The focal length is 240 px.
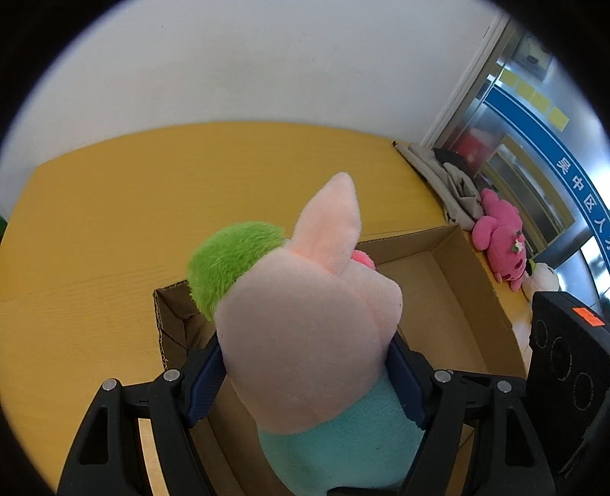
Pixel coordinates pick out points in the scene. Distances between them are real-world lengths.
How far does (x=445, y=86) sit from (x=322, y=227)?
87.0 cm

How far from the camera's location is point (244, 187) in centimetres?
35.8

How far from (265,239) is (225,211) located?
0.250 metres

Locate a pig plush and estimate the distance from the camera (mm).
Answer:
(305, 336), 85 mm

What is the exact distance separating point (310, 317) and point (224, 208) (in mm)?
284

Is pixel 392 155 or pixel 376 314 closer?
pixel 376 314

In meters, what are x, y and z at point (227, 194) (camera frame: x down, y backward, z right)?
(-0.106, -0.339, -0.122)

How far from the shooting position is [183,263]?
0.260 meters

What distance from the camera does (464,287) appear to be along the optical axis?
0.345 metres

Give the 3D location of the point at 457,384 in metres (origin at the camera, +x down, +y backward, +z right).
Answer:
(0.043, -0.062, 0.054)

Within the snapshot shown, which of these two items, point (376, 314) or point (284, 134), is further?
point (284, 134)

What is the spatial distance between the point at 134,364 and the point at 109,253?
5.99 inches

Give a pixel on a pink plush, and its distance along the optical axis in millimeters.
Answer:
(500, 240), 426 millimeters

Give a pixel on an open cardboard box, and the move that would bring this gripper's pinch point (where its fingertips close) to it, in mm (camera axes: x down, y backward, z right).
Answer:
(450, 290), offset (16, -232, 261)

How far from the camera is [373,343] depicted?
0.092 meters

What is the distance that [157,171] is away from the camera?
0.328m

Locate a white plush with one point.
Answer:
(541, 278)

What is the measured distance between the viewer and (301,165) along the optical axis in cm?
43.2

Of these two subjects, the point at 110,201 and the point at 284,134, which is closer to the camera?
the point at 110,201

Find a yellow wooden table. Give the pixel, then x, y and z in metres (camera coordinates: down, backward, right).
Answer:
[153, 213], at (-0.071, -0.282, -0.221)

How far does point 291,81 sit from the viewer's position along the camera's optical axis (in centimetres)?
43.5

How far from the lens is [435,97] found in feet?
1.847
